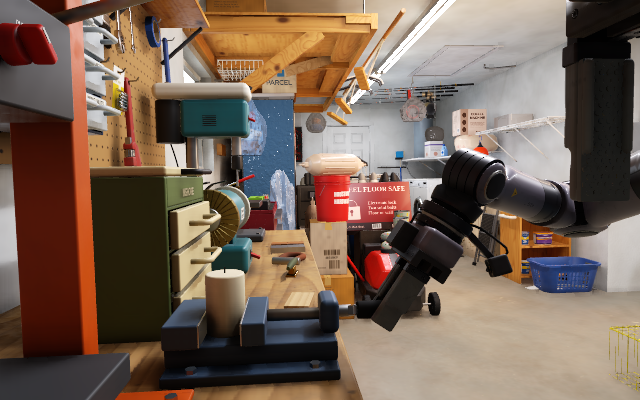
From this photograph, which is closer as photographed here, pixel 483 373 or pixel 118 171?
pixel 118 171

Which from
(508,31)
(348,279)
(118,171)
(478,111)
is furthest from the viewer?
(478,111)

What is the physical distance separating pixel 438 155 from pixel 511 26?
10.643 feet

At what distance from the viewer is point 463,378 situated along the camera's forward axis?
2392 millimetres

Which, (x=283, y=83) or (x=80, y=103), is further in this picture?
(x=283, y=83)

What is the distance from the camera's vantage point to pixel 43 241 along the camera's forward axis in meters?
0.43

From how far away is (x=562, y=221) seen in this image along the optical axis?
0.66 m

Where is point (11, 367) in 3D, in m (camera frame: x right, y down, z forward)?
(-0.295, 0.160, 0.417)

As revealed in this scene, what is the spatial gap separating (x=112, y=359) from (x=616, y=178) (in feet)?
1.47

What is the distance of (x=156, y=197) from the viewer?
649 mm

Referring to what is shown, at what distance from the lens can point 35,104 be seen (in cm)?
33.3

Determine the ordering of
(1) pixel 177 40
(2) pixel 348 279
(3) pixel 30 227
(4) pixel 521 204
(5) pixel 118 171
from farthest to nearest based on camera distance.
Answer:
(2) pixel 348 279 > (1) pixel 177 40 > (5) pixel 118 171 > (4) pixel 521 204 > (3) pixel 30 227

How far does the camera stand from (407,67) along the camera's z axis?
5498mm

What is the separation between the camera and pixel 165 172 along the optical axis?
0.65m

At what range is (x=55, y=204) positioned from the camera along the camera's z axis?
43.4cm

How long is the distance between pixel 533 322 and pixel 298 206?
7.052 ft

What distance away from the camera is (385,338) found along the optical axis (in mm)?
2993

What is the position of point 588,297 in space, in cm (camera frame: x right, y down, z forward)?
(238.3, 86.5, 387.1)

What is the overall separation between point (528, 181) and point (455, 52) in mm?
4695

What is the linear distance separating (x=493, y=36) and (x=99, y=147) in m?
4.11

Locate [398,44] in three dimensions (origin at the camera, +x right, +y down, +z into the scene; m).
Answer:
(0.789, -1.563, 4.384)

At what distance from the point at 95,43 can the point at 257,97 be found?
2.59 meters

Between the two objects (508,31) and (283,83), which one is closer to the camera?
(283,83)
